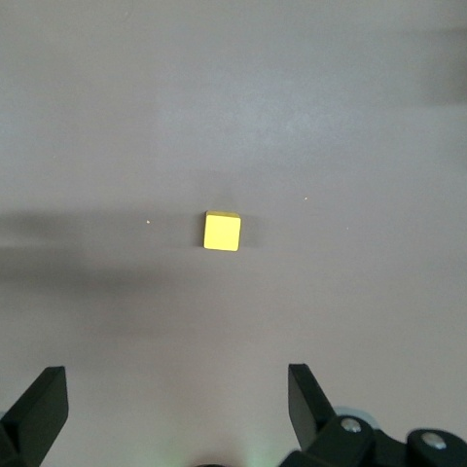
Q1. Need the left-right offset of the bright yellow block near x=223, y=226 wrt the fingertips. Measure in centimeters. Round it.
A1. 4 right

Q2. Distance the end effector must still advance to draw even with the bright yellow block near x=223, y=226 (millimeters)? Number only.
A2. 381

